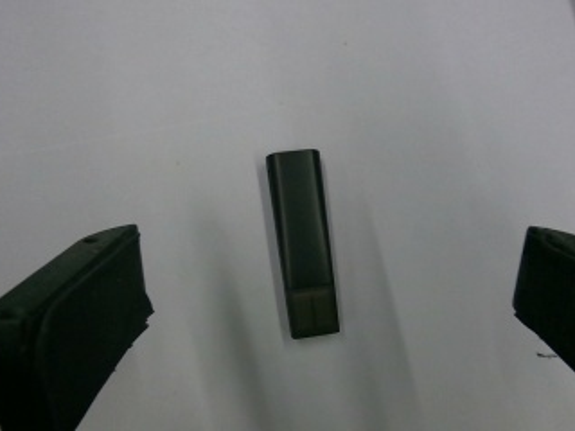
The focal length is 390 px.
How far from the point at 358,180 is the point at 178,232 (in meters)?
0.066

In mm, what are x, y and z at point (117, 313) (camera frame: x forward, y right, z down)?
(77, -33, 19)

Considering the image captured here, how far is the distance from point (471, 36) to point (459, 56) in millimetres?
10

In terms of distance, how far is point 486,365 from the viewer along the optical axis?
13.6 cm

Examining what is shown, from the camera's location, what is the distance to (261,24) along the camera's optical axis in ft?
0.479

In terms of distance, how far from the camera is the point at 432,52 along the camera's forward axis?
0.149m

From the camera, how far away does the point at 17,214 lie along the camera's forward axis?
13.3 cm

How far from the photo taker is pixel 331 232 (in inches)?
5.44

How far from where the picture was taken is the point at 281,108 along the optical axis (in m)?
0.143

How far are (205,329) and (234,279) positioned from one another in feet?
0.063

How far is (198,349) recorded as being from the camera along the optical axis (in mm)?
131

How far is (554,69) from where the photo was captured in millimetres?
151

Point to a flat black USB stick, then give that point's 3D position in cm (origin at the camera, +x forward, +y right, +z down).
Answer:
(302, 243), at (13.0, 0.5, 0.9)

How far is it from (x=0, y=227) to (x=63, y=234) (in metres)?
0.021

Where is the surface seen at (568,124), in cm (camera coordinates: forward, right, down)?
(14.8, 10.9, -3.5)
